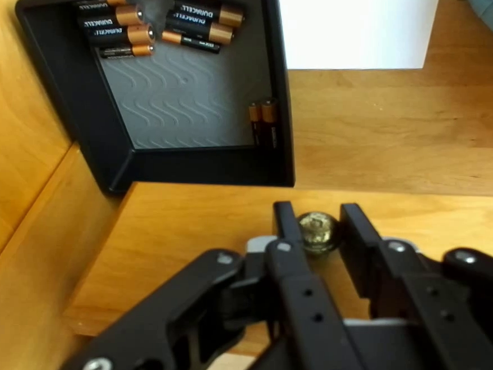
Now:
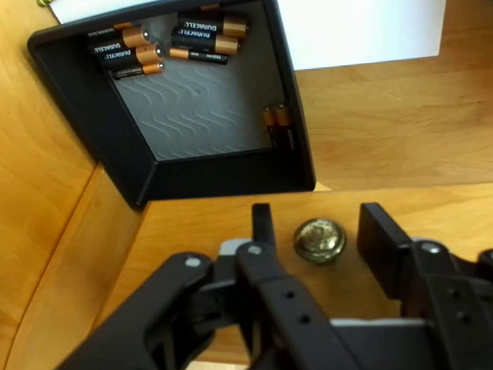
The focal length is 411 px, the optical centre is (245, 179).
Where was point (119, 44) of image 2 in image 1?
[111, 21]
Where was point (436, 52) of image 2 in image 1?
[420, 65]
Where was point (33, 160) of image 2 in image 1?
[7, 128]
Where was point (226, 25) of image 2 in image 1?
[222, 13]
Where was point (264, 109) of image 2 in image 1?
[250, 104]
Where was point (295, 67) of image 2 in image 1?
[288, 64]
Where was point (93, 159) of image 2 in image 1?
[70, 137]
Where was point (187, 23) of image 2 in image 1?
[183, 6]
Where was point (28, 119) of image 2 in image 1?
[7, 85]
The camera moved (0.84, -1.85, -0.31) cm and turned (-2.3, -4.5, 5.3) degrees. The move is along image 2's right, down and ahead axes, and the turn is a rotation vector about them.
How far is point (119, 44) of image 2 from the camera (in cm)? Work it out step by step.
In image 1: (111, 21)
Lens distortion: small
Without the rotation = (111, 21) rotated by (2.3, 4.5, -5.3) degrees = (130, 17)
Shift in y = 17 − 44 = -27 px
Pixels from centre = 17 − 179 = -162 px
Depth = (focal length × move down − pixels from centre × move ahead) / shift = (411 × (-1.85) − (-162) × (-0.31)) / (-27) = (-760.35 − 50.22) / (-27) = -810.57 / (-27) = 30.0 cm
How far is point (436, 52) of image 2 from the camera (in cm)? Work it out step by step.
In image 1: (420, 65)
Lens distortion: small
Without the rotation = (420, 65) rotated by (2.3, 4.5, -5.3) degrees = (449, 24)
Shift in y = 24 − 52 = -28 px
Pixels from centre = 24 − 179 = -155 px
Depth = (focal length × move down − pixels from centre × move ahead) / shift = (411 × (-1.85) − (-155) × (-0.31)) / (-28) = (-760.35 − 48.05) / (-28) = -808.4 / (-28) = 28.9 cm
